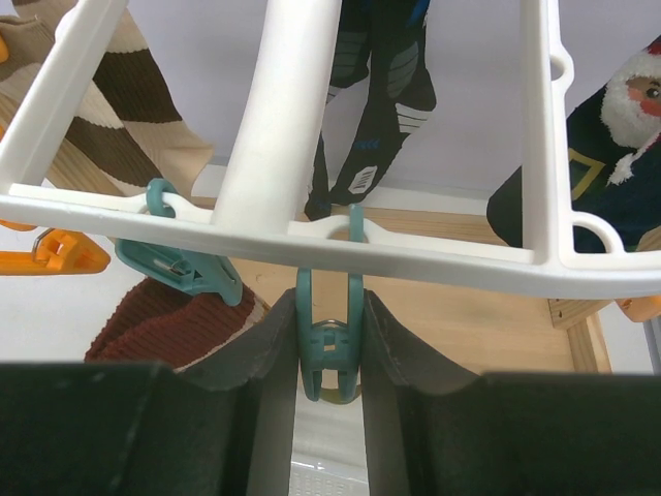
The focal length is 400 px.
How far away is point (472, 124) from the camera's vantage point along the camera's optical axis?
592 mm

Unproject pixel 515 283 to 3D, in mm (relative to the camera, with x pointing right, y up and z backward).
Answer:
(54, -9, -129)

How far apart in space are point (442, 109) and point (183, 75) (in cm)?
37.5

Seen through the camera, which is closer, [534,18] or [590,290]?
[590,290]

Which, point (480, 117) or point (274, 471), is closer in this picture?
point (274, 471)

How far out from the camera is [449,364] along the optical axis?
0.09 m

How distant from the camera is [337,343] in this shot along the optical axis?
129 mm

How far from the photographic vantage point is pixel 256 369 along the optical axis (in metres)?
0.08

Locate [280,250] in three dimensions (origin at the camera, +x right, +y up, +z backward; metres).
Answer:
(-0.020, 0.001, -0.137)

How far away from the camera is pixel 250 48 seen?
0.54m

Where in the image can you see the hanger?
(263, 125)

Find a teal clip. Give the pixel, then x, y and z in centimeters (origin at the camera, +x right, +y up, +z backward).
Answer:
[328, 337], at (-0.4, -2.6, -13.0)

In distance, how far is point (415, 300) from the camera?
576 millimetres

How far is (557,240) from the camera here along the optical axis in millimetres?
130

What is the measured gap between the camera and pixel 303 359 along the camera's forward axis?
0.13 meters

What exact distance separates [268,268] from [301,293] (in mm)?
483

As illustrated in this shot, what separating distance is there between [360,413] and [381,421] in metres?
0.45

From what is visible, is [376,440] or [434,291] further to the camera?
[434,291]

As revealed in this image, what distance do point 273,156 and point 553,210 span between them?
0.10m
